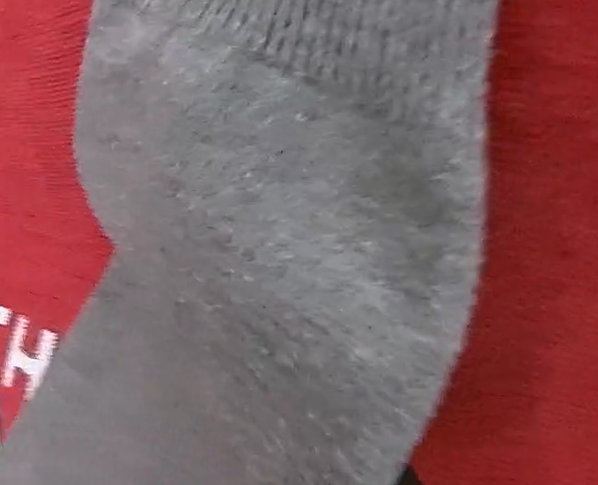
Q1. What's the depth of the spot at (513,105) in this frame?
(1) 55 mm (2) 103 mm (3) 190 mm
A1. (2) 103 mm

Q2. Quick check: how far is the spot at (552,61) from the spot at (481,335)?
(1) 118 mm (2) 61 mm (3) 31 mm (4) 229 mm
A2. (2) 61 mm

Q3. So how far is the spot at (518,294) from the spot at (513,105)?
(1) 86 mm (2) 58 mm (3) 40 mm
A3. (3) 40 mm

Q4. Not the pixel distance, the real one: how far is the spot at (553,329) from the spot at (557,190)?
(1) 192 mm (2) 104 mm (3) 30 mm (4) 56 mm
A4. (3) 30 mm

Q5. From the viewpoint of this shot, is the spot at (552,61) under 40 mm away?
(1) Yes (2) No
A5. (2) No

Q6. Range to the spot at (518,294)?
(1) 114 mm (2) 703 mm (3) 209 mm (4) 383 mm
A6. (1) 114 mm

